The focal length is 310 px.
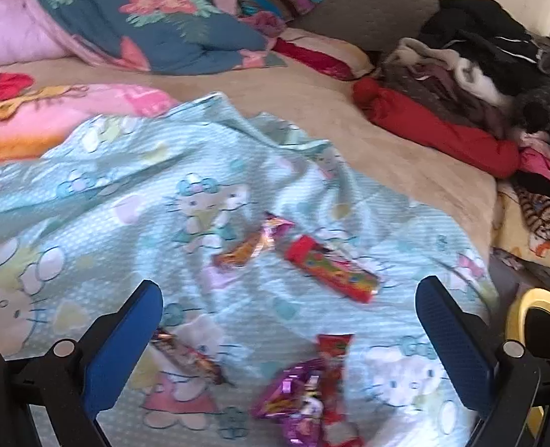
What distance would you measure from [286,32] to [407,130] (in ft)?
3.095

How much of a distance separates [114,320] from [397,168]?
1.972 ft

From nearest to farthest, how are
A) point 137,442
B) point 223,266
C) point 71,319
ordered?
point 137,442 < point 71,319 < point 223,266

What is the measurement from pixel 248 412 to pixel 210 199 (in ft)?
0.754

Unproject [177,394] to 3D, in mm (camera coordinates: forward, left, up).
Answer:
(186, 69, -121)

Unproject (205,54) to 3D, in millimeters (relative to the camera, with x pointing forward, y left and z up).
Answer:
(742, 195, 457)

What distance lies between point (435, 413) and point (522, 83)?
0.950 meters

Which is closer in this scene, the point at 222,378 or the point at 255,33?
the point at 222,378

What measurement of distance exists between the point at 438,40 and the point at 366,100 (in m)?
0.406

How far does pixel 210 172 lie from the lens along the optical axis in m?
0.371

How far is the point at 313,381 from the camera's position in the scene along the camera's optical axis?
20.2cm

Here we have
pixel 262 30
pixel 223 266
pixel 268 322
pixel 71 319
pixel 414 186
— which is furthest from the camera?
pixel 262 30

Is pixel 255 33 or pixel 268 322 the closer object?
pixel 268 322

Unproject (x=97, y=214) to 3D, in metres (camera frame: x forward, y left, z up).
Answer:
(0.265, 0.172, 0.006)

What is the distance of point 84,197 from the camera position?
0.936 ft

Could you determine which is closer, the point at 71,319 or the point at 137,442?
the point at 137,442

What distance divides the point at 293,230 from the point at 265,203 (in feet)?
0.194

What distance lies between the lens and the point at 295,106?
71.5cm

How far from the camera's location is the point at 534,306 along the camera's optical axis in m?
0.312

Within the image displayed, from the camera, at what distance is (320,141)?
0.498 metres

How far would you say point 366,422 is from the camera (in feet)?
0.636

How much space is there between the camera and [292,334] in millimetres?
248

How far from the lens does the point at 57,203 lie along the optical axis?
268mm
